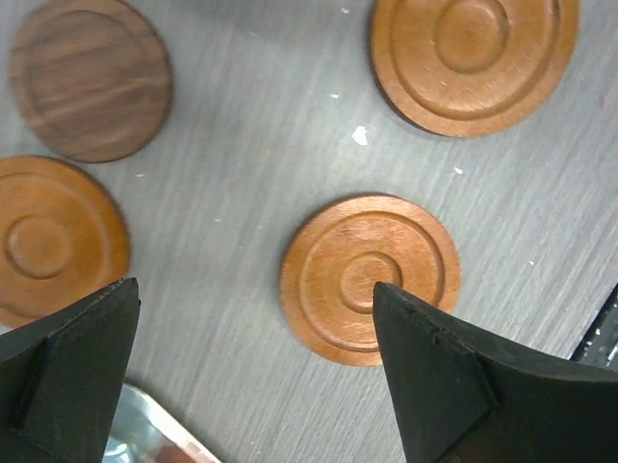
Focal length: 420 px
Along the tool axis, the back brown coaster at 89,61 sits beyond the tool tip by 6 inches.
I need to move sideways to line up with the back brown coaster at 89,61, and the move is 4 inches to the left.
